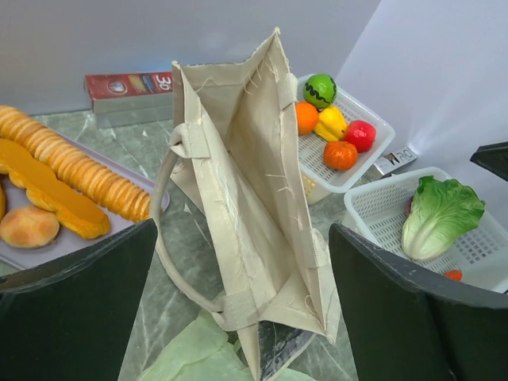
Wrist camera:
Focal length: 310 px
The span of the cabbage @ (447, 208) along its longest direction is 16 centimeters.
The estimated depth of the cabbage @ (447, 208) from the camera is 59 centimeters.
